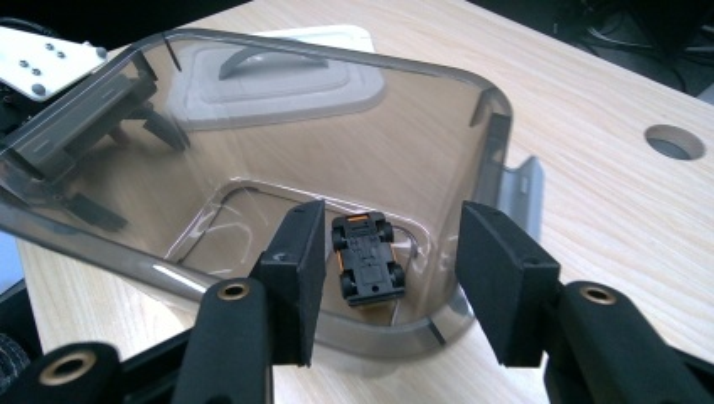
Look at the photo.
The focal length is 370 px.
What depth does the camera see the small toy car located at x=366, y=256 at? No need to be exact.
about 24 centimeters
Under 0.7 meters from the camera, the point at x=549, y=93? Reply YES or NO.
YES
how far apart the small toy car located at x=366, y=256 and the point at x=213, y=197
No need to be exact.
about 16 centimeters
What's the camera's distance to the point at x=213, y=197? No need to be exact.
about 32 centimeters
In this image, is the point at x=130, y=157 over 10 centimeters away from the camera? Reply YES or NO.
YES
